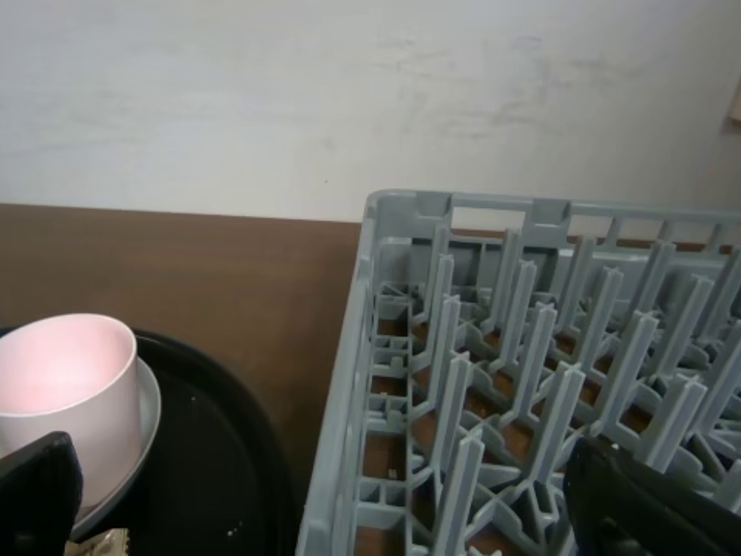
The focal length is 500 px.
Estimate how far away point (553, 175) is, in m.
0.566
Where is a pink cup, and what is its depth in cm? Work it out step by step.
Pixel: (53, 377)
Opposite edges: (0, 338), (140, 442)
Size in the image = √((140 − 0)² + (442 − 338)²) = 174 px
Physical size ≈ 9.0 cm
Distance = focal length × physical size ÷ size in the image = 500 × 9.0 ÷ 174 = 25.9 cm
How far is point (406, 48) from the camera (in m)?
0.524
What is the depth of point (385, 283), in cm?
45.2
